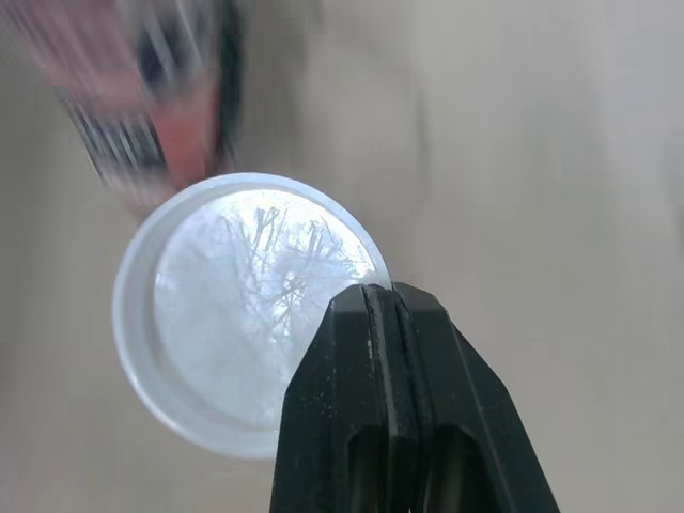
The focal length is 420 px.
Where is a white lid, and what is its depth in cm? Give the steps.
Location: (231, 273)
Edges: (156, 416), (312, 188)
Apparent size = √((312 - 156)² + (416 - 188)²) = 276 px
Actual size ≈ 6.5 cm
Depth = focal length × actual size / apparent size = 420 × 6.5 / 276 = 9.9 cm
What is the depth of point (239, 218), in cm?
10.7
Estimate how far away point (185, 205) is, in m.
0.104
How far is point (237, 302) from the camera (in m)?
0.106
